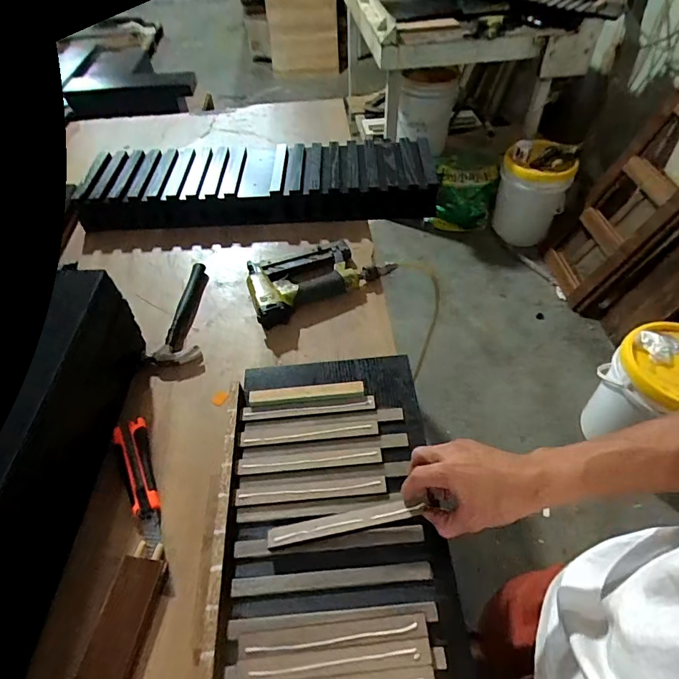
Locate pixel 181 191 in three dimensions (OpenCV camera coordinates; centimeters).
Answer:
(-30.4, -28.5, 85.8)

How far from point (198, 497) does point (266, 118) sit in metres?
0.943

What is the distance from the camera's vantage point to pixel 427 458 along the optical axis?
44.9 cm

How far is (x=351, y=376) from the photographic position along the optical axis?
0.620 meters

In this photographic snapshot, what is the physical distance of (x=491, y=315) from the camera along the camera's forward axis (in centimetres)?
193.5

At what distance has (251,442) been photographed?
0.554 meters

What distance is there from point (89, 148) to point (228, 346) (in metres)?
0.765

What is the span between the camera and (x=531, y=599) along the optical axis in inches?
21.40

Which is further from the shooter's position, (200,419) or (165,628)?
(200,419)

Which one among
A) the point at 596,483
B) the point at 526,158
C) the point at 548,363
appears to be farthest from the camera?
the point at 526,158

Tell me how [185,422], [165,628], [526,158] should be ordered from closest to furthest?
[165,628] → [185,422] → [526,158]

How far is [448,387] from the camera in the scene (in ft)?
5.532

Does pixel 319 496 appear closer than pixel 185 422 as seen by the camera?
Yes

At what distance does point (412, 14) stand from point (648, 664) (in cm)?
210.8

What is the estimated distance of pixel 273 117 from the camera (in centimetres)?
110.1

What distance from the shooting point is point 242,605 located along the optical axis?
44.2 centimetres

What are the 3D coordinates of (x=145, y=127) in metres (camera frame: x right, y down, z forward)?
(-0.470, -0.515, 1.080)

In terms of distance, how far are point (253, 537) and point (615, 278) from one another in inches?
73.61

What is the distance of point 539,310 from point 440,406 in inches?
28.71

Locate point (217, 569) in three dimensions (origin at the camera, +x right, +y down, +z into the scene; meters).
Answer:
(-0.123, 0.232, 0.450)

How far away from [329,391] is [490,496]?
0.800 feet

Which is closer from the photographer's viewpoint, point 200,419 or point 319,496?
point 319,496

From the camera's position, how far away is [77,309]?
56.5 centimetres
